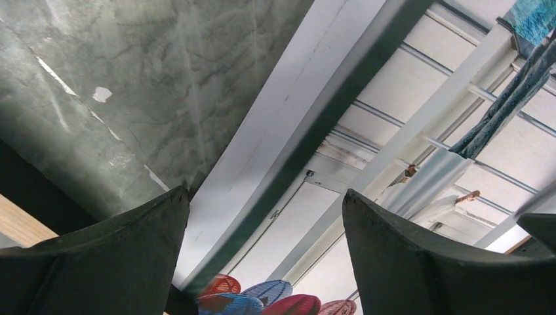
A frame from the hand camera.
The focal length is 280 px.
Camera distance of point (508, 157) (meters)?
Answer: 0.195 meters or so.
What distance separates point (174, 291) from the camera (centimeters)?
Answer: About 18.8 centimeters from the camera.
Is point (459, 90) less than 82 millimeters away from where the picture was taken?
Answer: no
